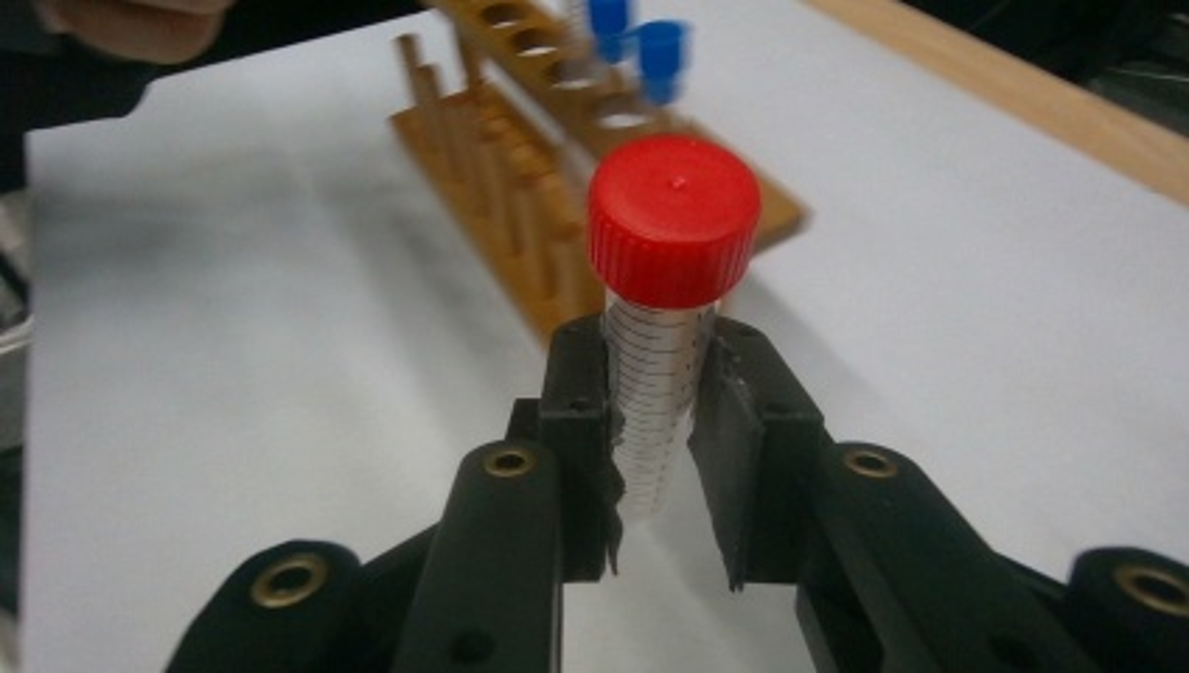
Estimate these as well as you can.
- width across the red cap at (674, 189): 1.8 cm
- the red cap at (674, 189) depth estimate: 6.8 cm
